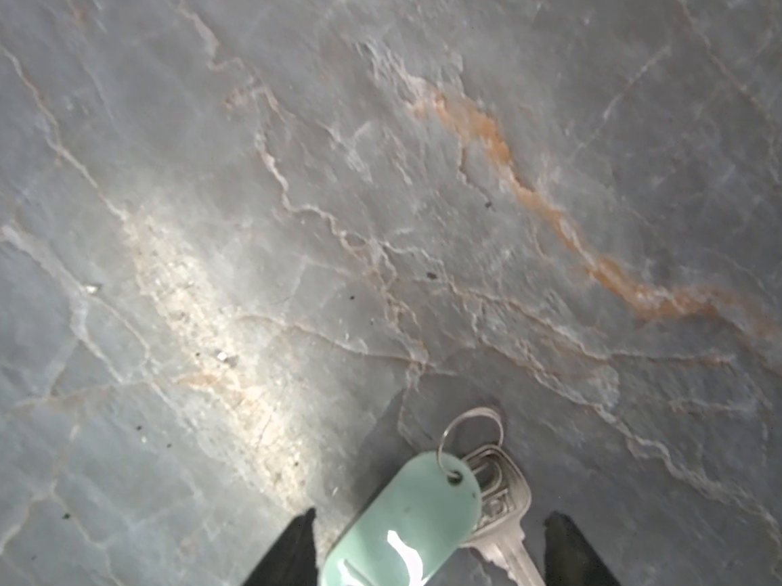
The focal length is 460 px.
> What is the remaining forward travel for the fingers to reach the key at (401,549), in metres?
0.007 m
